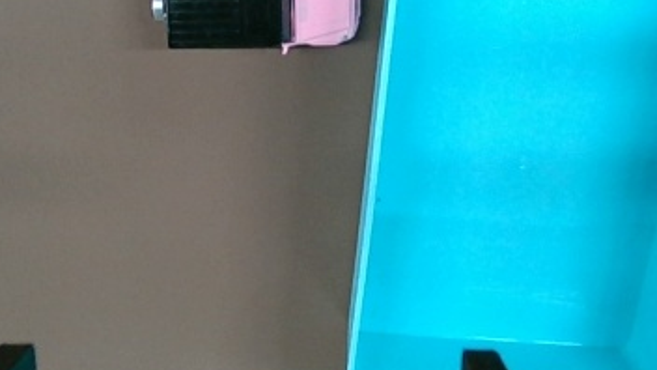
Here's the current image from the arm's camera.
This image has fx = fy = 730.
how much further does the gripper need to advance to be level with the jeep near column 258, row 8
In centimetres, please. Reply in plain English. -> The approach depth from the fingertips to the jeep near column 258, row 8 is about 29.9 cm.
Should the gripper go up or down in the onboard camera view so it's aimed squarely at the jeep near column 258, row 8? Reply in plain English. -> For the jaws to point directly at the jeep near column 258, row 8, the camera frame direction is up.
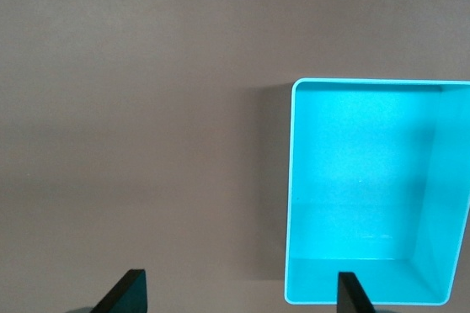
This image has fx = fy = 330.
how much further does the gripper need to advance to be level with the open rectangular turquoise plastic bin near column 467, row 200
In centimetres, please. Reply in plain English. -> The approach depth from the fingertips to the open rectangular turquoise plastic bin is about 25.5 cm.
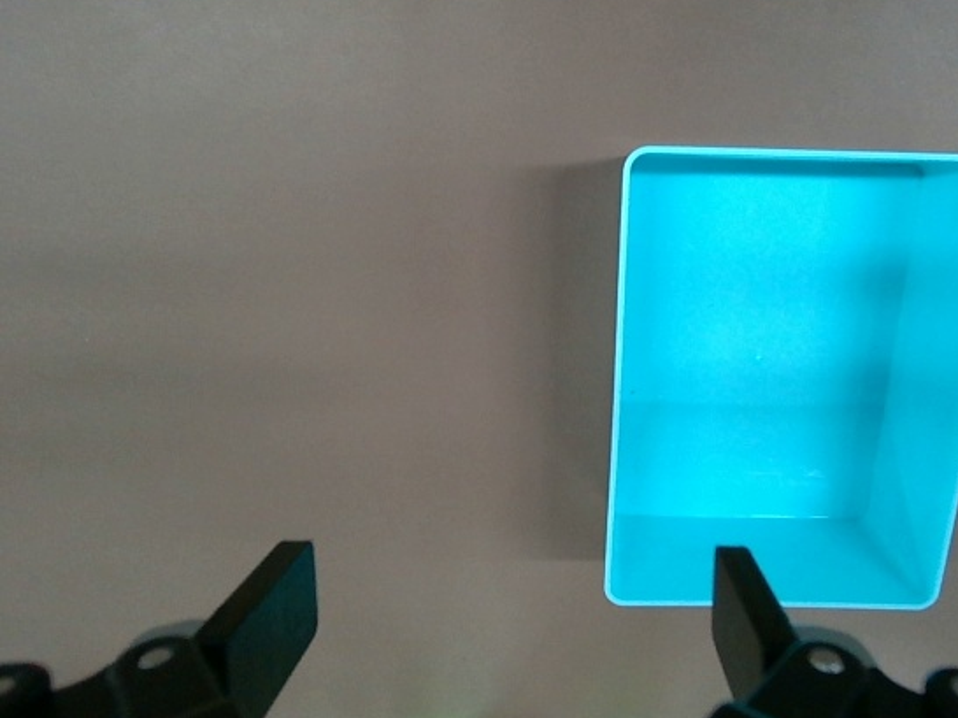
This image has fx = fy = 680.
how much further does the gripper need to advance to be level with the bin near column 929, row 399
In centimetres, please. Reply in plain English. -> The approach depth from the fingertips to the bin is about 31.6 cm.
